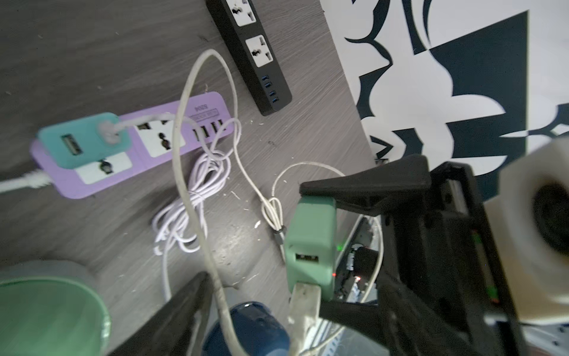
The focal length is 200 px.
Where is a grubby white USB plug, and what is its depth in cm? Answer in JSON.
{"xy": [303, 300], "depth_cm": 9.0}
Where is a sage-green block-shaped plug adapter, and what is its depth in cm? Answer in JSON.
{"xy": [307, 222], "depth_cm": 9.9}
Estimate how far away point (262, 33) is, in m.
0.279
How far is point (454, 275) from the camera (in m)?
0.093
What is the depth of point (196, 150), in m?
0.245
